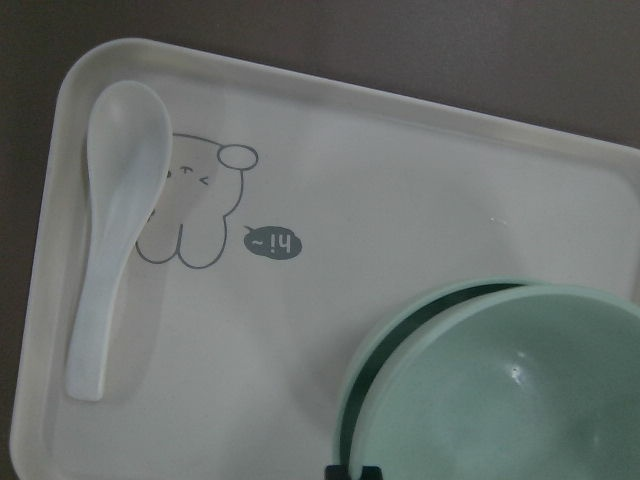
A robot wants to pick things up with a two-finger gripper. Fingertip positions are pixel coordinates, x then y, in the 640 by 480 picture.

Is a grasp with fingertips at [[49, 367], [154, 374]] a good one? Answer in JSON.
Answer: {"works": false, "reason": "off_balance"}

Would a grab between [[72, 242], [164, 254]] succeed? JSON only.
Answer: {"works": true}

